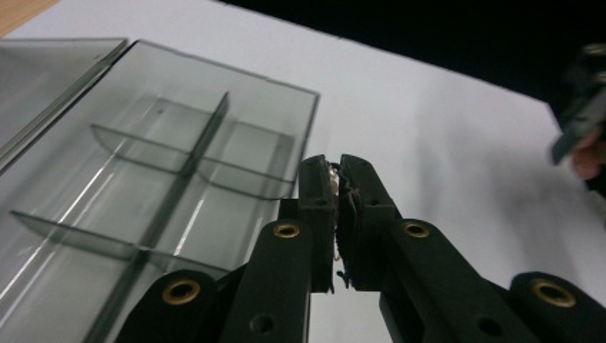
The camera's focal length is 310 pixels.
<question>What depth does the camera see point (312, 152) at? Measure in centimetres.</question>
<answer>23.5</answer>
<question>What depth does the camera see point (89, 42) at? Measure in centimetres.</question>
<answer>24.3</answer>
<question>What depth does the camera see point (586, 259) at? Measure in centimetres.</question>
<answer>23.1</answer>
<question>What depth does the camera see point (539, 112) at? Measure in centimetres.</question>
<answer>34.4</answer>
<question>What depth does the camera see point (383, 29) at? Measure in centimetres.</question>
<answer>38.1</answer>
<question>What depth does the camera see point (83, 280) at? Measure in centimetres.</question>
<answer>14.9</answer>
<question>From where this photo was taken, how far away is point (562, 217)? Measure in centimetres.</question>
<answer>25.2</answer>
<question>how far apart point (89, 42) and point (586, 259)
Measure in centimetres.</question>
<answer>41.7</answer>
